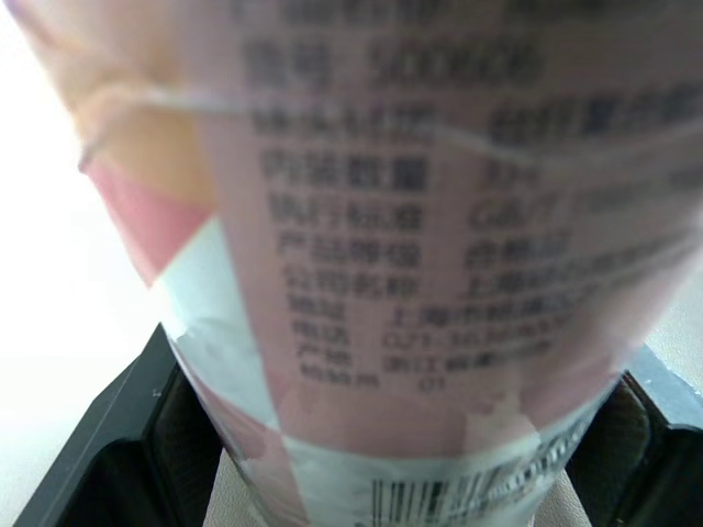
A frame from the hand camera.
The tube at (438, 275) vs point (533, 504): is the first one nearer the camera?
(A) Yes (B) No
A
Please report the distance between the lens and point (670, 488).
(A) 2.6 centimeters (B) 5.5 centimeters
B
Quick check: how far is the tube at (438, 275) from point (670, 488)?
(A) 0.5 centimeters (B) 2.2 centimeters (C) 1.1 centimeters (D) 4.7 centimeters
D
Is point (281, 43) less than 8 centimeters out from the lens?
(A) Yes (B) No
A
